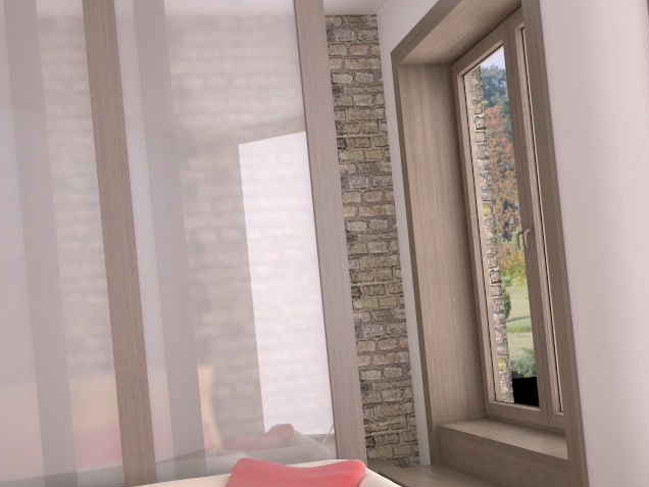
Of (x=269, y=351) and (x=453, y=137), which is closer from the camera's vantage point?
(x=269, y=351)

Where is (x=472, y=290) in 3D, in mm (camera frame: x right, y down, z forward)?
(950, 300, 5742)

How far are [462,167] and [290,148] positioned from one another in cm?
281

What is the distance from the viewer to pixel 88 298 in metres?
2.97

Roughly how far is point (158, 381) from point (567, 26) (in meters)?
2.14

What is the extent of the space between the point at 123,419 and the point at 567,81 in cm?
219

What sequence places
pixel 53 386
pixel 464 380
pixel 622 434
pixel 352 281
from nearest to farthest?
pixel 53 386 → pixel 622 434 → pixel 464 380 → pixel 352 281

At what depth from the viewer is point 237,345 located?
3.01 m

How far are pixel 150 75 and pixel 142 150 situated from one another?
0.83 feet

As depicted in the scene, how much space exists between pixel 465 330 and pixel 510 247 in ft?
2.58

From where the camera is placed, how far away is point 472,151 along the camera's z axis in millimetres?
5608

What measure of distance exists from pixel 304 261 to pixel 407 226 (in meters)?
2.79

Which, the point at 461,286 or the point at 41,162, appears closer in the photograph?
the point at 41,162

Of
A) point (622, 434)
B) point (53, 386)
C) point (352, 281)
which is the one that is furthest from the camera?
point (352, 281)

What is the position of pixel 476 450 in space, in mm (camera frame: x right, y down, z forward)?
(847, 1158, 4973)

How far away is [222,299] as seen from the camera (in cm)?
302

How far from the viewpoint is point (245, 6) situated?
3.14 metres

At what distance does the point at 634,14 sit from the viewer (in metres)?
3.33

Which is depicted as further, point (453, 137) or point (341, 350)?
point (453, 137)

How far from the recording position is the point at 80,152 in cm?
302

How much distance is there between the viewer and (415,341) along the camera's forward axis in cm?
590

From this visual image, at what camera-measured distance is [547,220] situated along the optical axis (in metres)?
3.90

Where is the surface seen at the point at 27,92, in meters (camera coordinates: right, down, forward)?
(-0.96, -0.48, 3.00)
